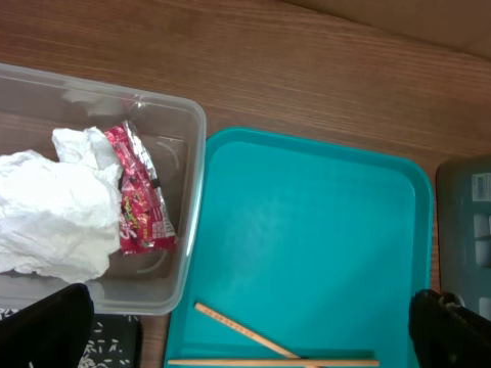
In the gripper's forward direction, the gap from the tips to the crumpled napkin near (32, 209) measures 213 millimetres.
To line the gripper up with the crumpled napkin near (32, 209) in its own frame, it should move 219 millimetres left and 94 millimetres down.
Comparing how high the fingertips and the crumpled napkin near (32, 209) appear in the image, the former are lower.
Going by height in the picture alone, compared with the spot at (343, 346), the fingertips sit higher.
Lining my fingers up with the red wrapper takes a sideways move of 121 millimetres left.
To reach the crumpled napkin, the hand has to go left.
